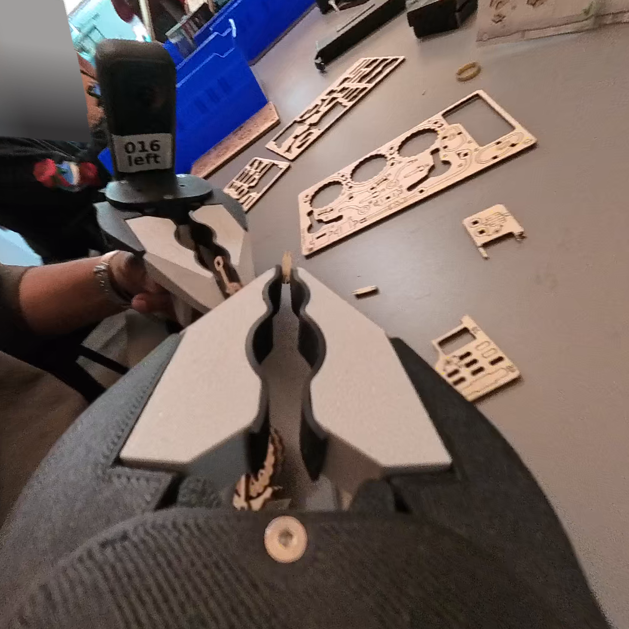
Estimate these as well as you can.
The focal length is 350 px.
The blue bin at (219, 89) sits 0.489 meters from the camera.
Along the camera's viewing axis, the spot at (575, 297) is 0.161 meters out.
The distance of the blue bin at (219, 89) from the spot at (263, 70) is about 0.276 meters.
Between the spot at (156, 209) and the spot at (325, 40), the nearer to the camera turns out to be the spot at (156, 209).
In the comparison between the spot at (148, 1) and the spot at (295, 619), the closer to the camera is the spot at (295, 619).
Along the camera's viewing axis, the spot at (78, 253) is 1.106 meters out.
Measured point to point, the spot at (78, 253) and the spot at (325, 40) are 1.042 meters apart.
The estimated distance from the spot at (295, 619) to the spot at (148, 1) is 1.709 meters.
